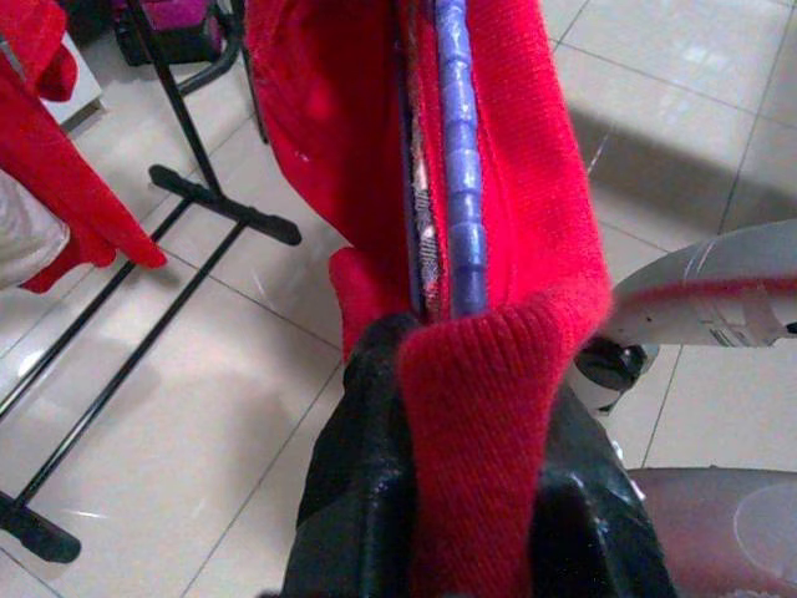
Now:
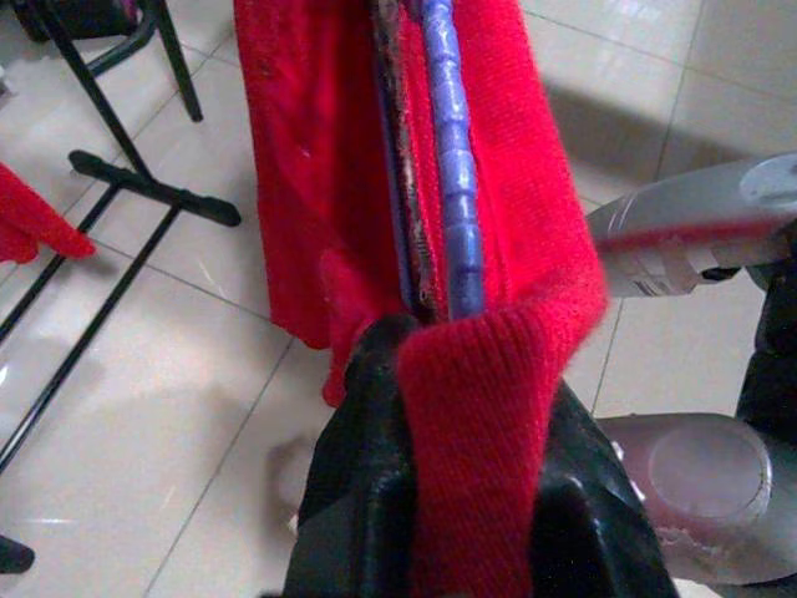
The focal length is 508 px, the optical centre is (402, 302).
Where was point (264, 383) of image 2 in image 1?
[311, 400]
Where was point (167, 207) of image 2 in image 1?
[233, 222]
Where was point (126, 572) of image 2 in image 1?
[162, 575]
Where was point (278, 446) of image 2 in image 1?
hidden
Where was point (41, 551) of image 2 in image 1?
[88, 543]
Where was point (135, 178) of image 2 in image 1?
[206, 193]
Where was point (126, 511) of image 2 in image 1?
[168, 514]
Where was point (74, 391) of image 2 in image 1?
[131, 392]
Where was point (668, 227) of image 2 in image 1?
[746, 277]
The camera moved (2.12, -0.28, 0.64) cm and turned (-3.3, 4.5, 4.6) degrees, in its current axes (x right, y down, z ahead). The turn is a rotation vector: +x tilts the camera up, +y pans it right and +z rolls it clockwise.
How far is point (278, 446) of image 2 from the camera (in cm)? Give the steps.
Match in image 1: hidden, so can't triangulate
Depth by eye ≈ 84.0 cm
